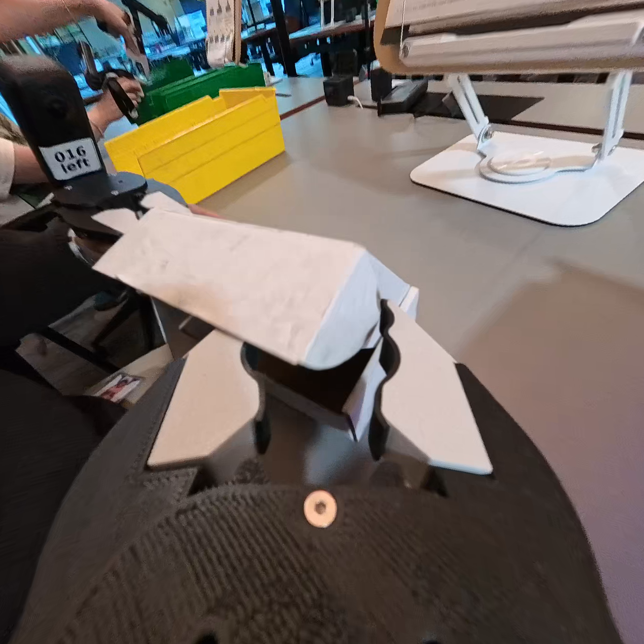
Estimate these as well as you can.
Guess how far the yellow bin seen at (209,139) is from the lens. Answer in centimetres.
About 45.7cm
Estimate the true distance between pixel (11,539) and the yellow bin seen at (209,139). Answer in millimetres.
About 531mm
